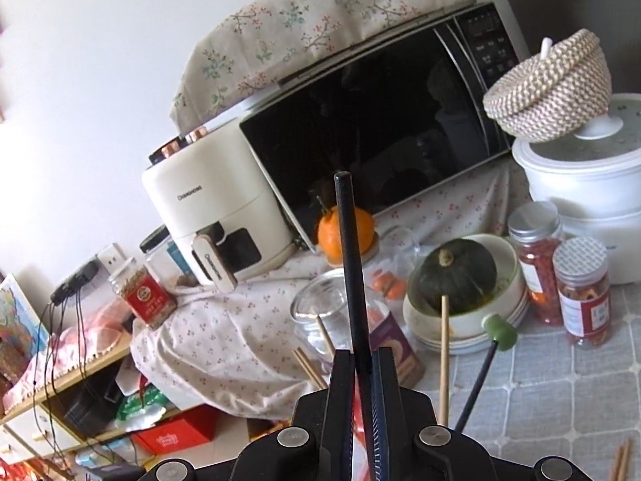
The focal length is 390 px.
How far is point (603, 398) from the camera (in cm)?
32.3
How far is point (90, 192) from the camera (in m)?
0.881
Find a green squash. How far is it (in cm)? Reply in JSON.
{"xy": [461, 269], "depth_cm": 45.3}
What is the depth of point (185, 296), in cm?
77.5
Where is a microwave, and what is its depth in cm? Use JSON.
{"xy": [391, 110], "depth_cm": 57.1}
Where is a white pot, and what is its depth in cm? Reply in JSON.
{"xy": [618, 181], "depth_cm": 33.1}
